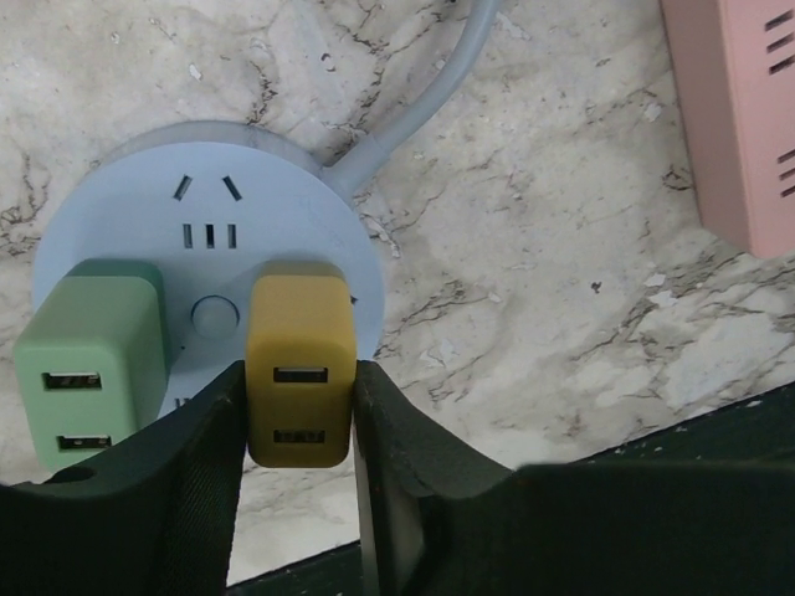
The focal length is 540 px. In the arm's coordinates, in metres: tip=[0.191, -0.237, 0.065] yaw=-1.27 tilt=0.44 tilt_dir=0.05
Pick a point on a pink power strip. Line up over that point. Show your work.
Pink power strip: at (759, 50)
Going straight down, the gripper lands at: (301, 371)
Gap right in the picture ~ 0.132 m
Gap up in the picture ~ 0.082 m
Picture right, in the arm's axes = (cos(yaw), sin(yaw)) = (cos(-1.27), sin(-1.27)) = (0.296, -0.955)
Picture up, in the arm's axes = (-sin(yaw), cos(yaw)) = (0.955, 0.296)
Move = gap right * picture right + gap up * picture up = 0.132 * (0.296, -0.955) + 0.082 * (0.955, 0.296) = (0.117, -0.102) m
New position = tip + move = (0.191, -0.237) + (0.117, -0.102) = (0.308, -0.339) m
Distance to move = sqrt(0.117**2 + (-0.102)**2) = 0.155 m
Lined up already (within 0.02 m)? 0.155 >= 0.02, so no
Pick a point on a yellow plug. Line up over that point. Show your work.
Yellow plug: at (302, 332)
Going straight down, the gripper lands at: (301, 371)
Gap right in the picture ~ -0.001 m
Gap up in the picture ~ 0.021 m
Picture right, in the arm's axes = (cos(yaw), sin(yaw)) = (cos(-1.27), sin(-1.27)) = (0.296, -0.955)
Picture up, in the arm's axes = (-sin(yaw), cos(yaw)) = (0.955, 0.296)
Move = gap right * picture right + gap up * picture up = -0.001 * (0.296, -0.955) + 0.021 * (0.955, 0.296) = (0.020, 0.007) m
New position = tip + move = (0.191, -0.237) + (0.020, 0.007) = (0.211, -0.230) m
Distance to move = sqrt(0.020**2 + 0.007**2) = 0.021 m
Lined up already (within 0.02 m)? 0.021 >= 0.02, so no
